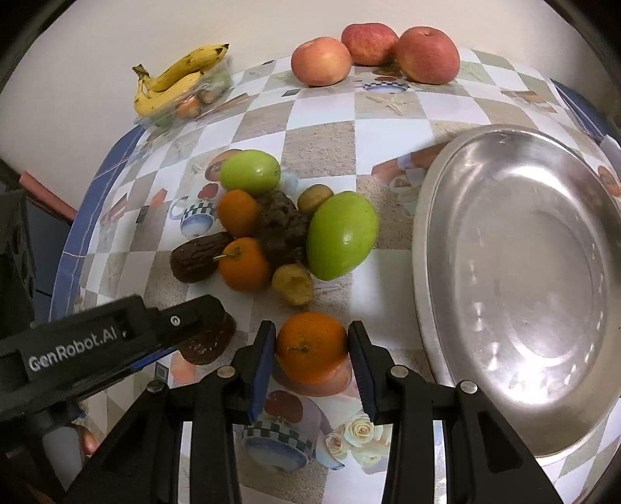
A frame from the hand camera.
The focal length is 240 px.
The depth at the point at (334, 230) is 121 mm.
From the lens, the point at (229, 131) is about 231 mm away.
The point at (139, 382) sits 162 mm from the camera.
The distance from the point at (345, 197) to the point at (155, 289) is 187 mm.
The actual distance between the point at (229, 131) and the point at (334, 230) is close to 205 mm.
The distance from the camera to the point at (345, 197) is 125 mm.
Seen from the camera, the point at (291, 254) lies at a depth of 135 mm.
By my estimate, the point at (155, 289) is 190 mm from the camera.
